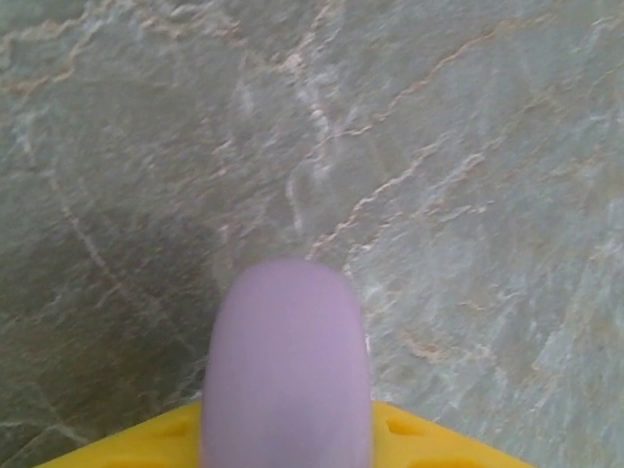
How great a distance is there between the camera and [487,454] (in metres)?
0.069

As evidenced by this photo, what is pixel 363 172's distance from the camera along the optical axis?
0.410ft

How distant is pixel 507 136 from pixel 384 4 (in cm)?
7.0

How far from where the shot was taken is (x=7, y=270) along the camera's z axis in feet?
0.242

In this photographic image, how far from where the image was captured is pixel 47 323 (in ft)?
0.259

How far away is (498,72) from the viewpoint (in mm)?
160

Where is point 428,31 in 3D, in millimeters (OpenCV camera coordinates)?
(29, -51, 134)

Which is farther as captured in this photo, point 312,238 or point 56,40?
point 312,238

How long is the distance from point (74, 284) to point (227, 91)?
0.043 m

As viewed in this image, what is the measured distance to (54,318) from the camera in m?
0.080

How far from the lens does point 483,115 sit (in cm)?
15.8

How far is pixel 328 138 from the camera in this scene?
115mm

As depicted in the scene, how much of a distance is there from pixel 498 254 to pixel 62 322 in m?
0.140

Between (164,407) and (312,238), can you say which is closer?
(164,407)

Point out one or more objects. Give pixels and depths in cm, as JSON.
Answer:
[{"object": "closed pale purple charging case", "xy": [286, 403], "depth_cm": 5.3}]

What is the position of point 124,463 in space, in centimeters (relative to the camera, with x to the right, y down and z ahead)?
(-2.4, 2.9, 6.5)

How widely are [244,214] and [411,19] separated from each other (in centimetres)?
6.6

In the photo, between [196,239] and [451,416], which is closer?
[196,239]
